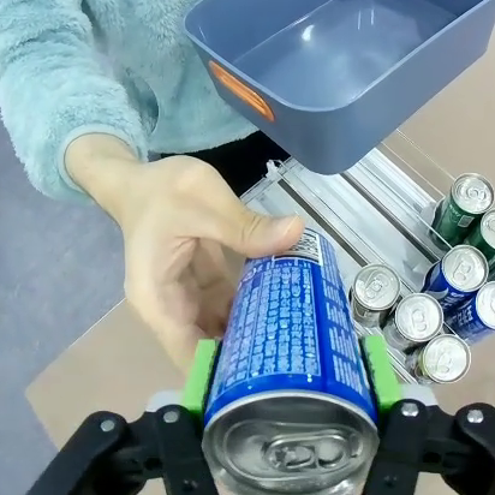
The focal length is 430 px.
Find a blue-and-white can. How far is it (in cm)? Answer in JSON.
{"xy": [292, 431], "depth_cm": 10.0}
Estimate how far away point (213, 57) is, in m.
0.322
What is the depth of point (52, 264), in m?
1.595
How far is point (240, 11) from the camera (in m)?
0.390
